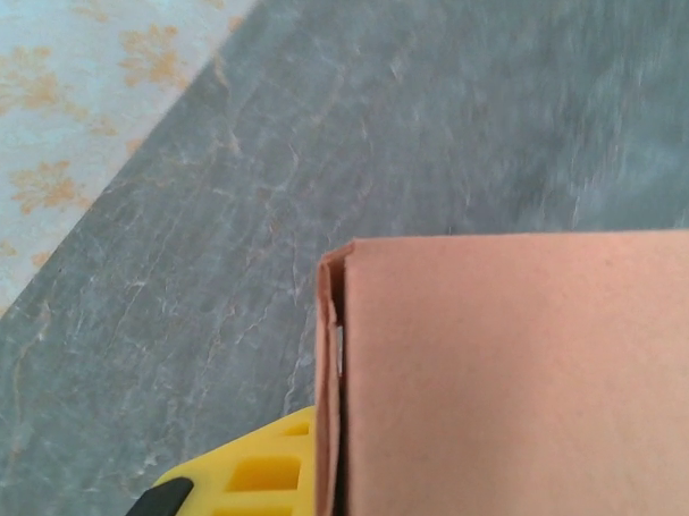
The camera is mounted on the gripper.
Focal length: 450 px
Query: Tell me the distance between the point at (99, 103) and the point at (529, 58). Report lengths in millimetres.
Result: 328
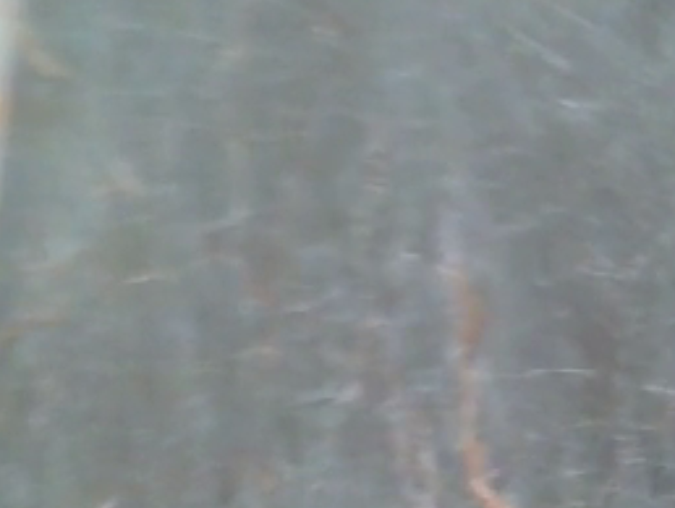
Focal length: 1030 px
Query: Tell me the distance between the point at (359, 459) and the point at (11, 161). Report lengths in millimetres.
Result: 218
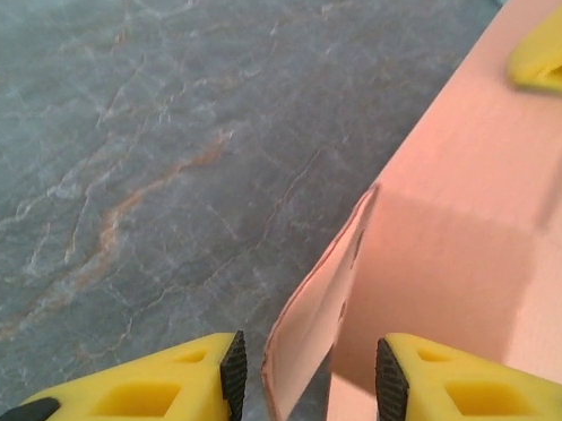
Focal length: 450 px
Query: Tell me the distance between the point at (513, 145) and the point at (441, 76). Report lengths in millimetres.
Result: 235
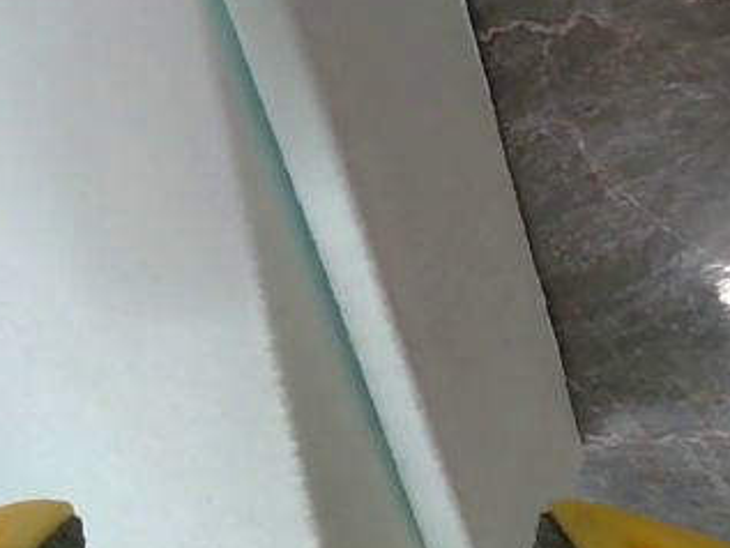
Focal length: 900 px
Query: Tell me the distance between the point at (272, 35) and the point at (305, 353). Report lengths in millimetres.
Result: 36
